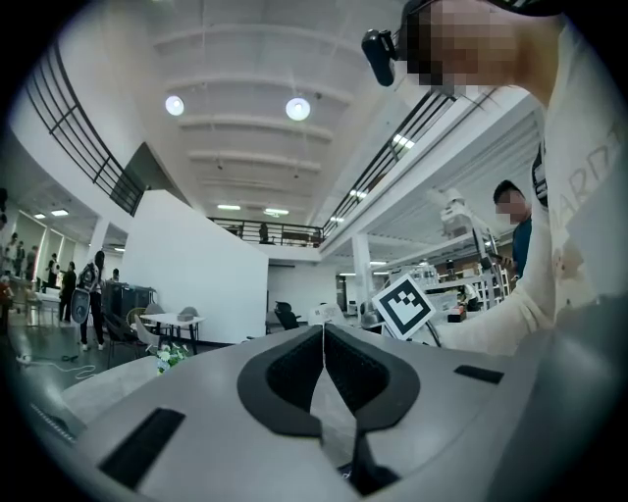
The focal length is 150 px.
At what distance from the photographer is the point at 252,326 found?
3.019 m

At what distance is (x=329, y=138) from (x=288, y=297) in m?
5.538

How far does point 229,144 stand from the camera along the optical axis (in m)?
3.864

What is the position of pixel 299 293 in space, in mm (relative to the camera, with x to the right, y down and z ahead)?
(-653, 1556, 5344)

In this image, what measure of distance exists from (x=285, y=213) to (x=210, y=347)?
5204 mm

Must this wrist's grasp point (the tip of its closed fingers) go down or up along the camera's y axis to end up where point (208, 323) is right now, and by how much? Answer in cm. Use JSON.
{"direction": "down", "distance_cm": 152.8}

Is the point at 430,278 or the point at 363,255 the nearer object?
the point at 430,278

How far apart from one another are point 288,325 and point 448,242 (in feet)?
8.179

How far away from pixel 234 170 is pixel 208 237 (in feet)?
10.602

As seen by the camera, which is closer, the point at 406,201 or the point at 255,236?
the point at 406,201

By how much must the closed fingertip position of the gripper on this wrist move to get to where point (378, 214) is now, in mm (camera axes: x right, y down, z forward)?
(1143, -767, 2534)

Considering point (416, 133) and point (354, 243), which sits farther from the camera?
point (354, 243)

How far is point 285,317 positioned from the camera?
2.197m

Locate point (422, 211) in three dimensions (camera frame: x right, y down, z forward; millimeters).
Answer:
(2044, -792, 2484)

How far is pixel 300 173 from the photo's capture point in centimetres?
506.8

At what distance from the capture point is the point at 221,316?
2809 mm

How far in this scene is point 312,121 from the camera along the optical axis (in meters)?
3.460

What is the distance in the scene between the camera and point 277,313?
224.4cm

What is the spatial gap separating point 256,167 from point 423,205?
5287 mm

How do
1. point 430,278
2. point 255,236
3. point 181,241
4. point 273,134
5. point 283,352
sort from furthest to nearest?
1. point 255,236
2. point 273,134
3. point 181,241
4. point 430,278
5. point 283,352

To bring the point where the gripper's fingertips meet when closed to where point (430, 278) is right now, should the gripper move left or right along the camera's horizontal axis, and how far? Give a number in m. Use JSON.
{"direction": "right", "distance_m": 1.428}

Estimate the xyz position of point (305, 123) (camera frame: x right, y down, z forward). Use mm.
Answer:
(-343, -3762, 3506)

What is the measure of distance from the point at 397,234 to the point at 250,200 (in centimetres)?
568.7

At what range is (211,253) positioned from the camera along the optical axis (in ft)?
10.001

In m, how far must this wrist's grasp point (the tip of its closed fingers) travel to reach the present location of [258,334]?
3.712

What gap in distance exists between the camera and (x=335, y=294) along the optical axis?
225.69 inches

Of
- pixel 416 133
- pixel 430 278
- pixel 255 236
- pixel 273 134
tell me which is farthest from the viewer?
pixel 255 236
